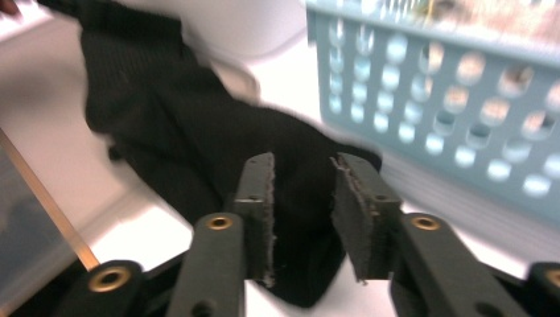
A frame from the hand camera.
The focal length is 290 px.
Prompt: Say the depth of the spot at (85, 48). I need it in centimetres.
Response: around 20.2 centimetres

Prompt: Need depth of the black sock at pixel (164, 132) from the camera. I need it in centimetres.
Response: around 17.0 centimetres

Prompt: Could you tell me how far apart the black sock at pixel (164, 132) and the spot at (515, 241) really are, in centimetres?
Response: around 19.2 centimetres

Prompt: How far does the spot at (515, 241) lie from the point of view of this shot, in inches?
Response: around 5.3 inches

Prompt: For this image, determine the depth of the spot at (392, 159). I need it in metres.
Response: around 0.171 metres

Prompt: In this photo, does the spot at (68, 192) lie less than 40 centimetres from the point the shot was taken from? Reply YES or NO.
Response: YES

